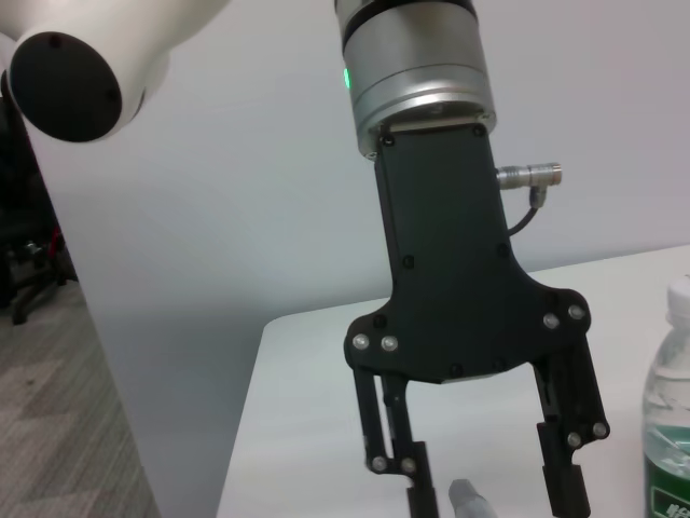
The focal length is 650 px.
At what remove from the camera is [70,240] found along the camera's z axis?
794mm

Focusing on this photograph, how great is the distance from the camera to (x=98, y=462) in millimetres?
2145

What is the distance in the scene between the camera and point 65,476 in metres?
2.111

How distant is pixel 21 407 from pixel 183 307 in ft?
7.063

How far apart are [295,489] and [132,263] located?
414 mm

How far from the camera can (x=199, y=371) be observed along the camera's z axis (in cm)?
86.5

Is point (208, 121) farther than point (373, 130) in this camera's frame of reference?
Yes

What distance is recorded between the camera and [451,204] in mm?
249

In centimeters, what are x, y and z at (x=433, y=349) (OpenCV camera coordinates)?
(3.0, 3.2, 23.7)

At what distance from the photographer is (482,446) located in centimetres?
52.1

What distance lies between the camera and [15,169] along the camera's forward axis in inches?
138.05

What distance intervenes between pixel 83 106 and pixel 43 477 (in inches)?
84.30

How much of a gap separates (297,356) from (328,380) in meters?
0.072

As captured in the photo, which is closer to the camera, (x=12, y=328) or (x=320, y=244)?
(x=320, y=244)

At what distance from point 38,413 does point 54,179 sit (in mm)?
2078

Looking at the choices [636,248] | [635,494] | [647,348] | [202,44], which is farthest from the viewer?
[636,248]

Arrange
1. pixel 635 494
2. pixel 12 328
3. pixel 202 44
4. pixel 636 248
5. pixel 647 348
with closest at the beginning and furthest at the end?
1. pixel 635 494
2. pixel 647 348
3. pixel 202 44
4. pixel 636 248
5. pixel 12 328

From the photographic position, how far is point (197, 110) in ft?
2.457

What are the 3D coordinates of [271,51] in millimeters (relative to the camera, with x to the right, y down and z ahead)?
(-90, -233, 729)

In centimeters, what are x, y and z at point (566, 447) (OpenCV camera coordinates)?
(7.7, 6.7, 23.8)

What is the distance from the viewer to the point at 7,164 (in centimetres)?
349.2

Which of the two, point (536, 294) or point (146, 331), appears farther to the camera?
point (146, 331)

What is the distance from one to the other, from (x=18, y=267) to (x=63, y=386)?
1.438 meters
